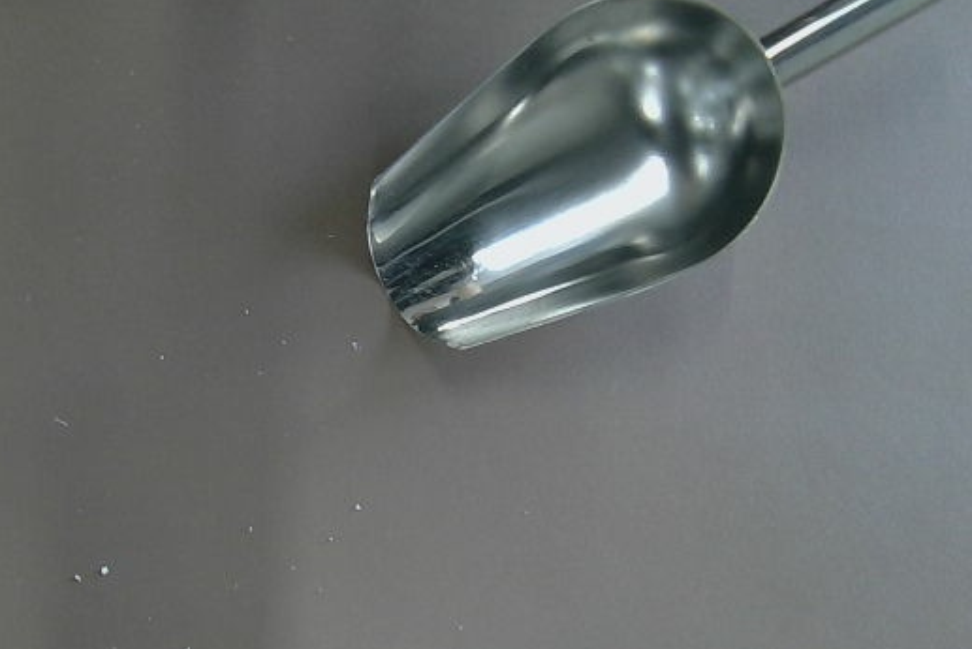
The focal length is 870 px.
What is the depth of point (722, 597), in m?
0.340
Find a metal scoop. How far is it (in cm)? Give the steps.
Location: (583, 157)
Endpoints: (575, 10), (751, 219)
Span in pixels = √((751 - 575)² + (219 - 10)²) = 273 px
Actual span ≈ 9.4 cm
Depth = focal length · actual span / span in pixels = 870 · 9.4 / 273 = 30.0 cm
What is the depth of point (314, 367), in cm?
34.1
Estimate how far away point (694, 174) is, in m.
0.310
